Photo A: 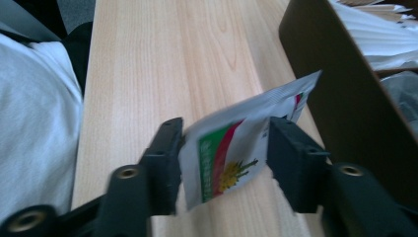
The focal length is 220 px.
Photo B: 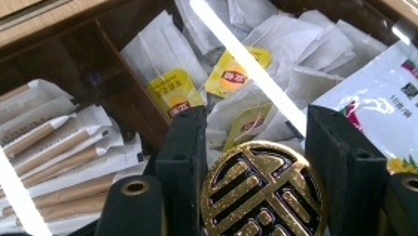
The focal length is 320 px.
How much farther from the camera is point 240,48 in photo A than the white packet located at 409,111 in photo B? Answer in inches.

2.8 inches

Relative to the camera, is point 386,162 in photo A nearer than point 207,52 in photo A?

yes

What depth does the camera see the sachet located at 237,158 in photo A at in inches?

4.2 inches

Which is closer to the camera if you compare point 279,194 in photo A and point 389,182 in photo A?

point 389,182 in photo A

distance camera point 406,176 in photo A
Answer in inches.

4.1 inches

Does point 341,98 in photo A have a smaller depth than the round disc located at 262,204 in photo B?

no

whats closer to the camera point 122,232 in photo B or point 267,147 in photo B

point 122,232 in photo B

